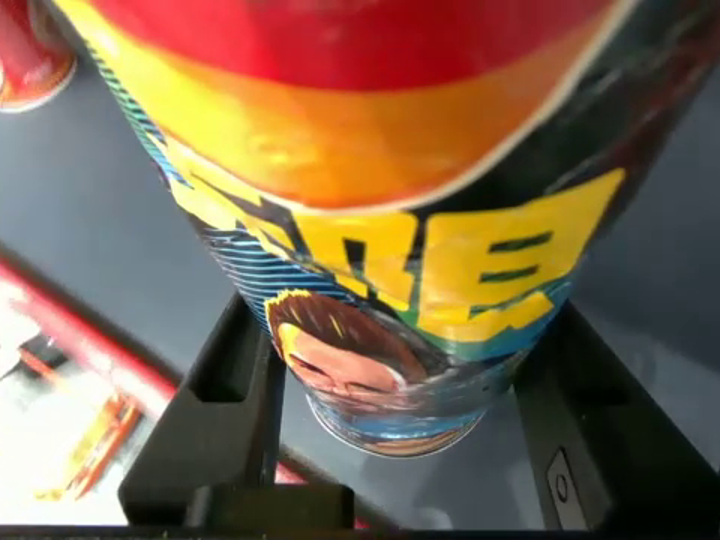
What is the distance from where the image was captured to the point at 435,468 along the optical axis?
0.209m

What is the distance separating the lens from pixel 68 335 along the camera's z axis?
26.3cm

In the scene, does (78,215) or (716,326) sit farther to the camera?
(78,215)

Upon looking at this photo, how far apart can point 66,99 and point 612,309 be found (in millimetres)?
373

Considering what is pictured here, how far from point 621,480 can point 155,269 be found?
255mm

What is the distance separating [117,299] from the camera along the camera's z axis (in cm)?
26.8

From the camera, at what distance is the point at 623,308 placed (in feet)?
0.754

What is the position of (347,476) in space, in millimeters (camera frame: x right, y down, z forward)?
(-6, 89, 213)

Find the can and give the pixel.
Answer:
(393,257)

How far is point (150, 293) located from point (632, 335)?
24.3 centimetres

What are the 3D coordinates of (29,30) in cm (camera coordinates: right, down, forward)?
(-19.3, -14.0, 28.4)

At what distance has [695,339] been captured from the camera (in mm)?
221

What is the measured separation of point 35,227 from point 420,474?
0.874ft

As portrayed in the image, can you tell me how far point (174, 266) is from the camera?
0.273 meters

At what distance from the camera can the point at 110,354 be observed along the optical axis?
9.90 inches

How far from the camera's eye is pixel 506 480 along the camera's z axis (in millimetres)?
203

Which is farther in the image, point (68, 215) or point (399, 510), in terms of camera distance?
point (68, 215)
